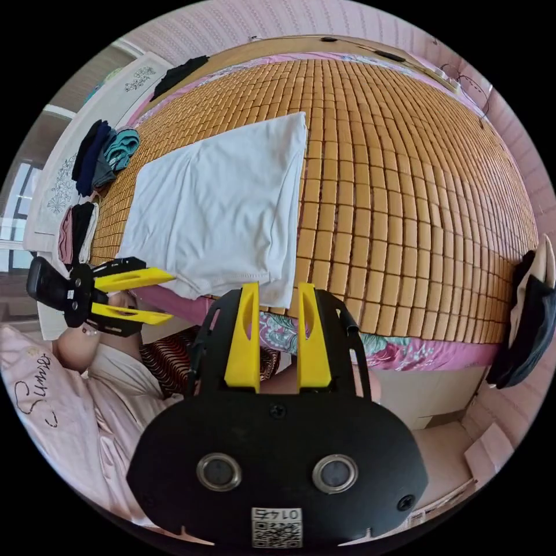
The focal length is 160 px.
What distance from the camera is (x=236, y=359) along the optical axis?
0.066 metres

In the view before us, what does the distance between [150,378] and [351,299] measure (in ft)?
1.603

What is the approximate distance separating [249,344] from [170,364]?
438 millimetres

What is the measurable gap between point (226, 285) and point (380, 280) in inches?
8.65

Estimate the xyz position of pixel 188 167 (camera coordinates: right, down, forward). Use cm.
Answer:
(-19.3, -24.8, 26.9)

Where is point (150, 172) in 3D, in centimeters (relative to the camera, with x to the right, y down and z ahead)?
(-35.9, -30.7, 31.0)

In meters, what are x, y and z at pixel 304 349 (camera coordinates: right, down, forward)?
(0.012, 0.031, 0.070)

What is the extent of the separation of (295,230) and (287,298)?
0.091m

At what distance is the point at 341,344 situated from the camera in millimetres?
71

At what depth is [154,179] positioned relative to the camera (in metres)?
0.301

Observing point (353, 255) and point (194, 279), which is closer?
point (353, 255)

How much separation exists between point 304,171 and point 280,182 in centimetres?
4.1

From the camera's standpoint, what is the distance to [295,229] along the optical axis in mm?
212

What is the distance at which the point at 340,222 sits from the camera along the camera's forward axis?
20.1 cm

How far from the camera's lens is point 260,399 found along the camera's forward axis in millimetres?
47

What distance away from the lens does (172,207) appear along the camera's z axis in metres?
0.272

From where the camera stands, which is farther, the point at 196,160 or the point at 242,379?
the point at 196,160

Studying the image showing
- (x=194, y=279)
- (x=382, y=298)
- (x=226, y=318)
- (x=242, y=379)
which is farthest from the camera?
(x=194, y=279)

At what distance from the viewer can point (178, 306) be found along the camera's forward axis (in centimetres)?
29.2

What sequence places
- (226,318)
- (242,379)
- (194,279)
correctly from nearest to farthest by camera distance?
1. (242,379)
2. (226,318)
3. (194,279)

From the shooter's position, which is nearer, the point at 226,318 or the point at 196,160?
the point at 226,318

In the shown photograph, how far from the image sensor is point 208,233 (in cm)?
24.6
